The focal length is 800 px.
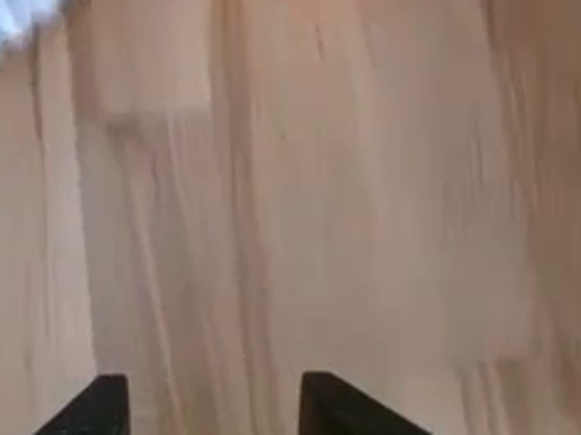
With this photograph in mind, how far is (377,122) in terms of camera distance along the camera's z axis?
261mm

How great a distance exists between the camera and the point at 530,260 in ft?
0.84

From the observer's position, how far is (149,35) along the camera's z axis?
0.26 metres

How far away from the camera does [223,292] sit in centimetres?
24.2

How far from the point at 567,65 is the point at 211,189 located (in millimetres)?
118

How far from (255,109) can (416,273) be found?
0.231 feet

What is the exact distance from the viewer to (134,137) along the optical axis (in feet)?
0.82

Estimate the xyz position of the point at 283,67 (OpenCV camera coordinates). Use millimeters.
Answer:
(-4, -47, 262)

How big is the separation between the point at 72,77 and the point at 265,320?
9.9cm

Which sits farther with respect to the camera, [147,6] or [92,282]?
[147,6]

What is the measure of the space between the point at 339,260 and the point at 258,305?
2.8cm

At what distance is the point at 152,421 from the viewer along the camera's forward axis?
9.06 inches

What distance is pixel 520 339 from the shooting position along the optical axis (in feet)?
0.82

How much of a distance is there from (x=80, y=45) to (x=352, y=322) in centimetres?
12.3

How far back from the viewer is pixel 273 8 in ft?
0.88

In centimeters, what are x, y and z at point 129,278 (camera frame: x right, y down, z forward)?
(-4.9, 1.8, 24.0)

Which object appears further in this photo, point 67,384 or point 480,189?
point 480,189

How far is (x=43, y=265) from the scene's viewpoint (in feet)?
0.78

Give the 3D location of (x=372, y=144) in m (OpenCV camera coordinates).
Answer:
(0.024, -0.022, 0.259)

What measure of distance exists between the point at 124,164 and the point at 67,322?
53 millimetres
